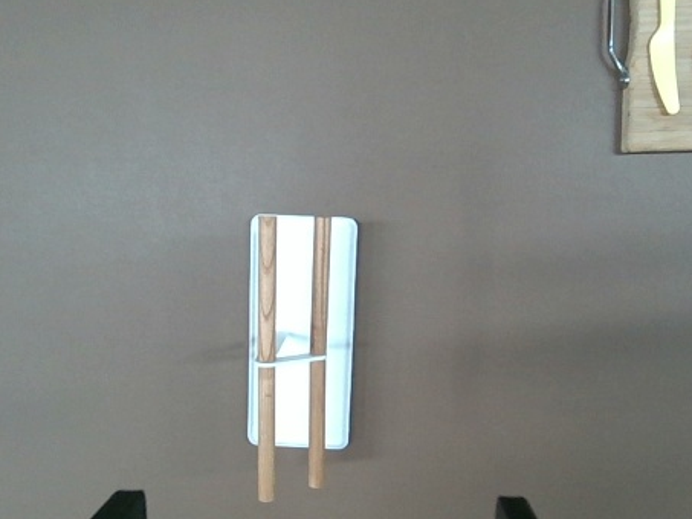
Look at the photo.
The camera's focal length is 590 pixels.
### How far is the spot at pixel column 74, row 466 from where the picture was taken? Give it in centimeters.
62.6 centimeters

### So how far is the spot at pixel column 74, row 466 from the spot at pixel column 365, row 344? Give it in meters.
0.343 meters

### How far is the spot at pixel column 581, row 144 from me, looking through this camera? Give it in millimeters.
581 millimeters

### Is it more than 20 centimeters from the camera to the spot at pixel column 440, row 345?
yes

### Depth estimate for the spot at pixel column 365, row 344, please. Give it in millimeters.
604 millimeters

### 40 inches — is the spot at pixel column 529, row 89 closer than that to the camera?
yes

